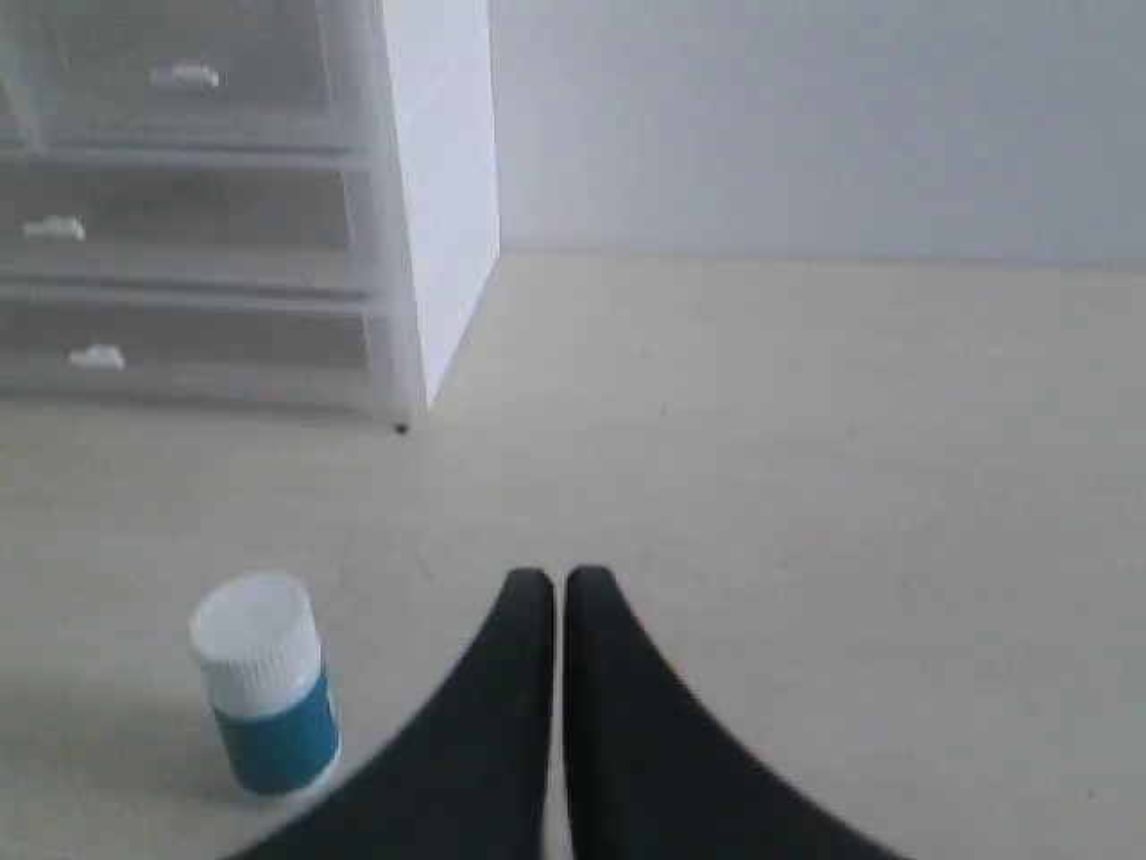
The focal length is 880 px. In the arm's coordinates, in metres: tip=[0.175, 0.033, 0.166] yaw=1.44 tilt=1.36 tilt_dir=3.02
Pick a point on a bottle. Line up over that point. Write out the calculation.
Bottle: at (269, 685)
Going straight down, the gripper lands: below the picture
Gap right in the picture ≈ -0.095 m
Gap up in the picture ≈ 0.099 m
Picture right, in the arm's axes = (cos(yaw), sin(yaw)) = (cos(1.44), sin(1.44)) = (0.130, 0.991)
Picture up, in the arm's axes = (-sin(yaw), cos(yaw)) = (-0.991, 0.130)
Move = gap right × picture right + gap up × picture up = -0.095 × (0.130, 0.991) + 0.099 × (-0.991, 0.130) = (-0.110, -0.081) m
Target = tip + move = (0.175, 0.033) + (-0.110, -0.081) = (0.065, -0.048) m
Length of the move = √((-0.110)² + (-0.081)²) = 0.137 m
Lined up before moving (within 0.02 m)? 0.137 ≥ 0.02, so no
